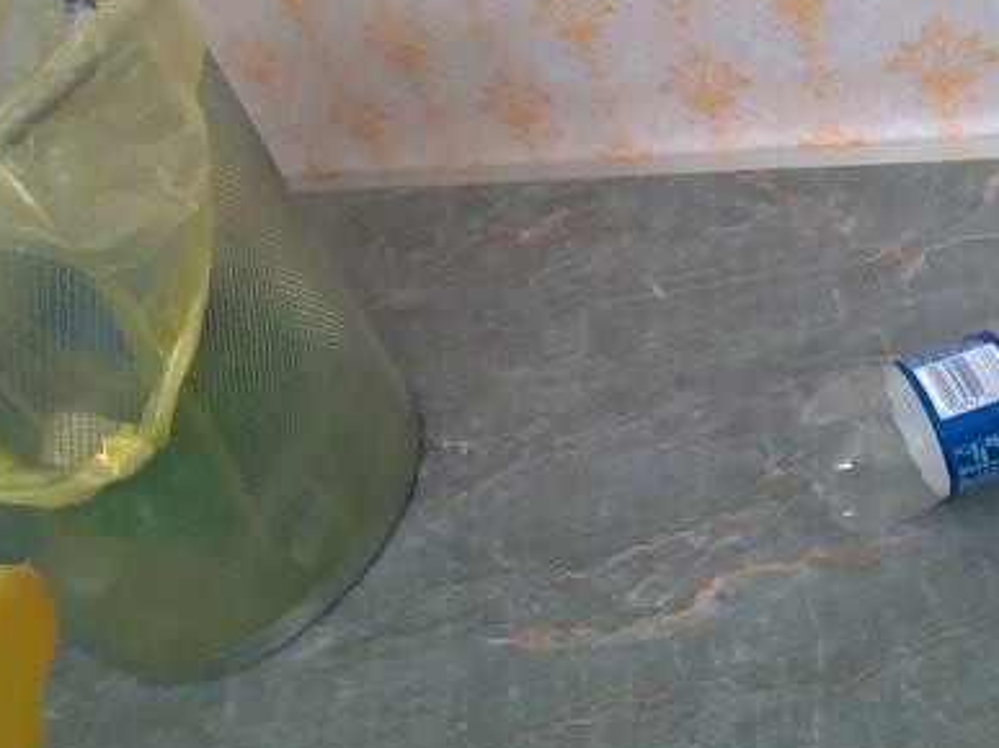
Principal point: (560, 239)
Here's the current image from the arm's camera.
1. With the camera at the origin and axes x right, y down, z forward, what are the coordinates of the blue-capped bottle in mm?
[134, 75, 388]
